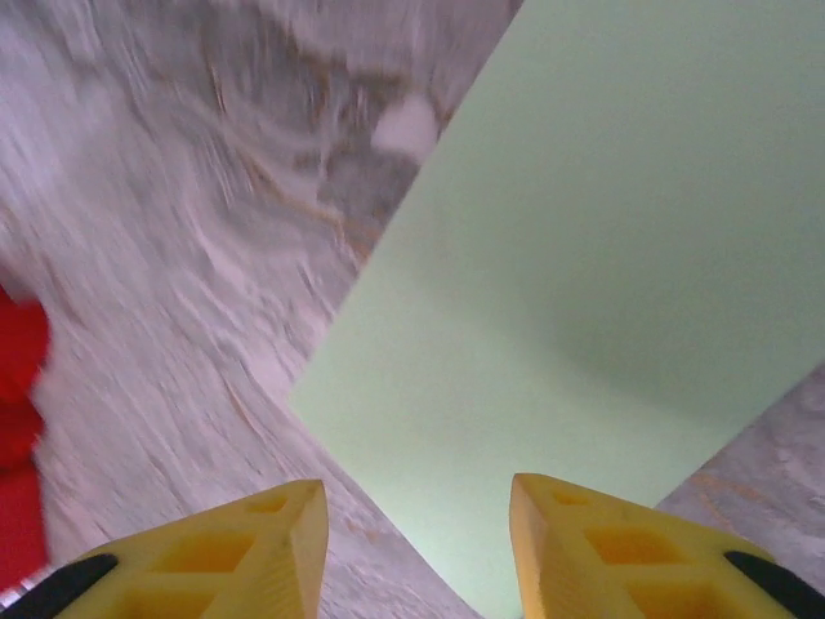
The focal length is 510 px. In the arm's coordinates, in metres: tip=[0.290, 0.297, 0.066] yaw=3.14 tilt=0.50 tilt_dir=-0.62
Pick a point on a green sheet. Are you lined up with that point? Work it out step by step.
Green sheet: pixel (588, 295)
Where the gripper would land: (494, 408)
Offset right in the picture ≈ 0.024 m
Offset up in the picture ≈ 0.032 m
Picture right, in the arm's axes = (cos(yaw), sin(yaw)) = (cos(3.14), sin(3.14)) = (-1.000, 0.002)
Picture up, in the arm's axes = (-sin(yaw), cos(yaw)) = (-0.002, -1.000)
Move = offset right · picture right + offset up · picture up = 0.024 · (-1.000, 0.002) + 0.032 · (-0.002, -1.000) = (-0.024, -0.032) m
New position = tip + move = (0.290, 0.297) + (-0.024, -0.032) = (0.266, 0.265) m
Length of the move = √((-0.024)² + (-0.032)²) = 0.040 m
Lined up (within 0.02 m)? 0.040 ≥ 0.02, so no
